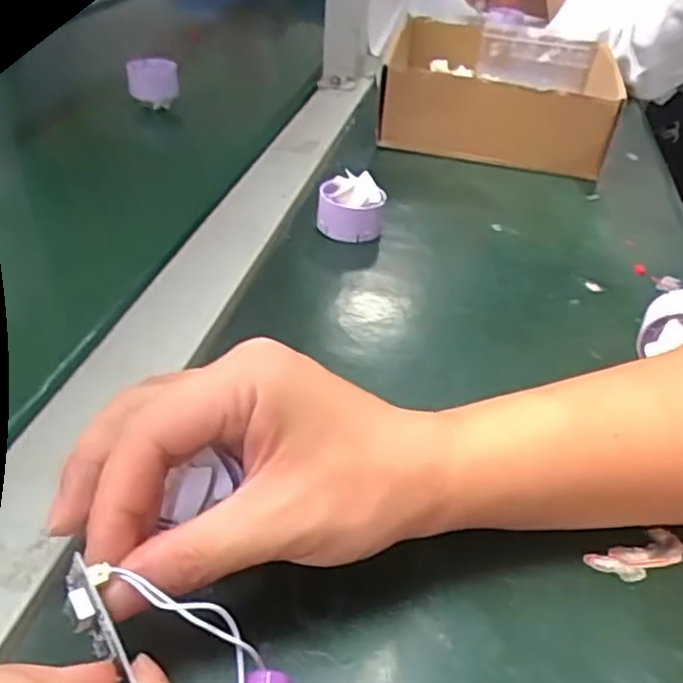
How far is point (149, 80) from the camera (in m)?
0.634
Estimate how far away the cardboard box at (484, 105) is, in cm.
67.1
